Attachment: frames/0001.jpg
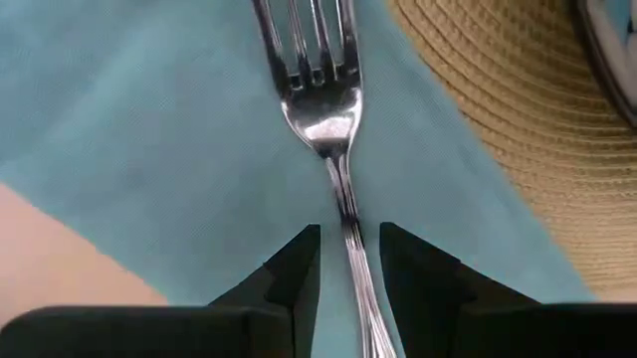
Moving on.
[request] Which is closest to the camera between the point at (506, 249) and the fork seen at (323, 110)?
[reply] The fork seen at (323, 110)
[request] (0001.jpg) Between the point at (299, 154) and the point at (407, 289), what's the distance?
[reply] 52 mm
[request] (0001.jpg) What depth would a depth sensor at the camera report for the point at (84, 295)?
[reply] 117 mm
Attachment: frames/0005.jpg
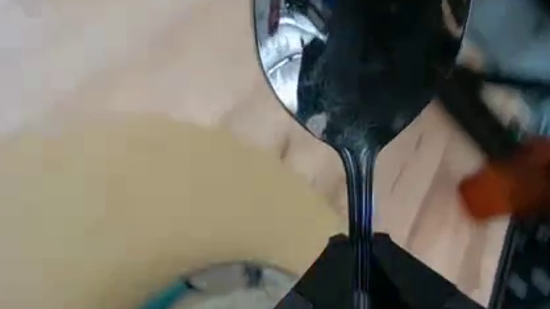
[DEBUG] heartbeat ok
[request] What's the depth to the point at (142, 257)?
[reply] 296 mm
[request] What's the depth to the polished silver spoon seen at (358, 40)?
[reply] 94 mm
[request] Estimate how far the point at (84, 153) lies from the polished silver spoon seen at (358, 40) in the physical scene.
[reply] 259 mm
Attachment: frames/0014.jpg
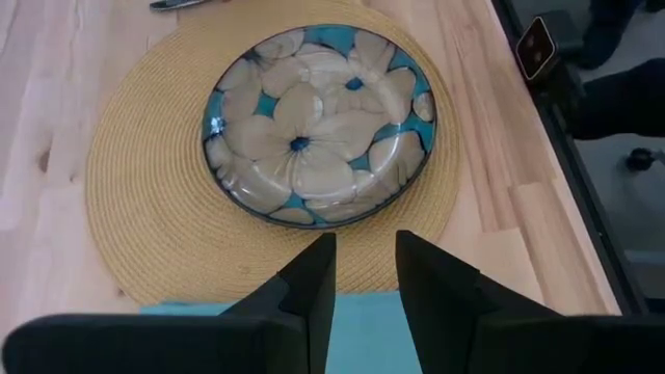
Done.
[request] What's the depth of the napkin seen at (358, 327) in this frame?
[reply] 249 mm
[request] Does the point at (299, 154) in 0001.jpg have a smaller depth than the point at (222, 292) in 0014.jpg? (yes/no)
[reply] Yes
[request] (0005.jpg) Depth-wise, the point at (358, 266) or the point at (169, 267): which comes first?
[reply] The point at (358, 266)
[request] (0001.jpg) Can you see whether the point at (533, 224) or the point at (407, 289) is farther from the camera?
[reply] The point at (533, 224)
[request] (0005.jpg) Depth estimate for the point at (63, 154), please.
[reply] 299 mm
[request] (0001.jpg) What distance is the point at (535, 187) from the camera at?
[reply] 120 mm
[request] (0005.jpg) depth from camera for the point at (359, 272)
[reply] 88 mm
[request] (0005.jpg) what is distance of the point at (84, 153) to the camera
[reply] 306 mm
